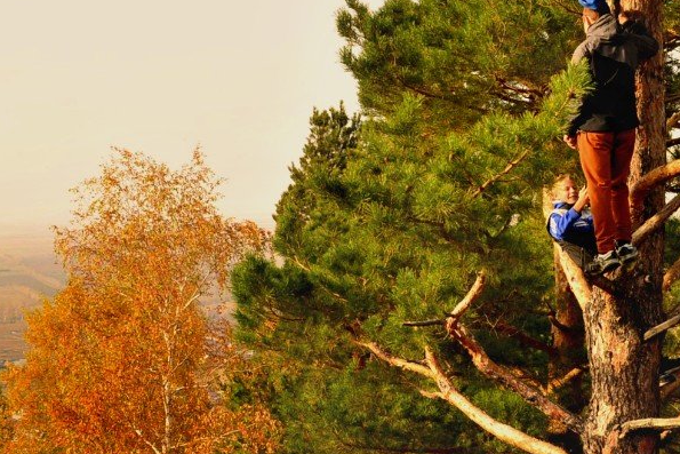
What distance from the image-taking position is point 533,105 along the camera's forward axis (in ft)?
31.7

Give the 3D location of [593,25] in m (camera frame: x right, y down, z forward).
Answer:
(1.62, -1.28, 4.83)

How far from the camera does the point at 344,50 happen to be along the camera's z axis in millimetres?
10097

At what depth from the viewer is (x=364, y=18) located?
419 inches

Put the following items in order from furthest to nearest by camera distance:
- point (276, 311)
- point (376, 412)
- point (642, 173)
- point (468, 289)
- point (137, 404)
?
point (137, 404) → point (376, 412) → point (276, 311) → point (468, 289) → point (642, 173)

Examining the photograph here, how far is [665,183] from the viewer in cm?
606

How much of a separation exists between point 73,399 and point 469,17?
10706mm

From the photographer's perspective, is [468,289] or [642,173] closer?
[642,173]

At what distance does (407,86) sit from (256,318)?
3504mm

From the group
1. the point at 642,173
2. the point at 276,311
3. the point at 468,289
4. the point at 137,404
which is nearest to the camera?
the point at 642,173

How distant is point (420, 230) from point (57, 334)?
48.2 feet

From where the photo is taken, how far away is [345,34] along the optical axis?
10705mm

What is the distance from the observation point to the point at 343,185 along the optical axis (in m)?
7.26

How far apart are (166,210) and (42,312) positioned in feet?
20.0

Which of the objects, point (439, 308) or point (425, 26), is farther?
point (425, 26)

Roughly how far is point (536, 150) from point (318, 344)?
457 centimetres

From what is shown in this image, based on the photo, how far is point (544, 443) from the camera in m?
6.07

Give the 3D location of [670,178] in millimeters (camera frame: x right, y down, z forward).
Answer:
(2565, -372, 5873)

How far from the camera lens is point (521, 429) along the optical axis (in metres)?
9.34

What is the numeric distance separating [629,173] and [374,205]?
2.18 meters

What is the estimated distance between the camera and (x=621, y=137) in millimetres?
4762

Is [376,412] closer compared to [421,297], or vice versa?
[421,297]

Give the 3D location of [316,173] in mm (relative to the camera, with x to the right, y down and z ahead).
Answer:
(-243, -548, 7786)
